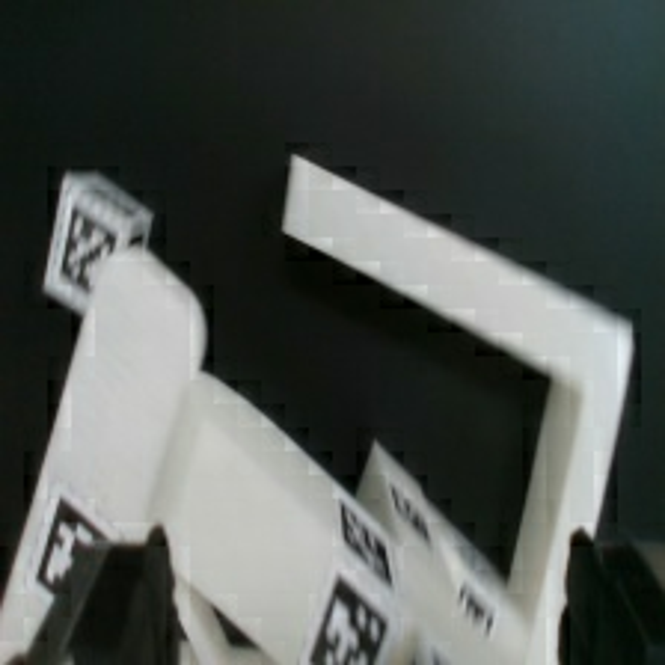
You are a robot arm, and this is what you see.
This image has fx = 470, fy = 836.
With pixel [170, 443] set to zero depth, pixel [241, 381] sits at 9.3 cm.
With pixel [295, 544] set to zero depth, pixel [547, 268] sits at 9.8 cm.
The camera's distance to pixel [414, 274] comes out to 21.6 cm.
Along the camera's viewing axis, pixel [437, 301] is 21.8 cm out.
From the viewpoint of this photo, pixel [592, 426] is 22.9 cm away.
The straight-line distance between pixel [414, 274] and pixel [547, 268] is 8.4 cm.
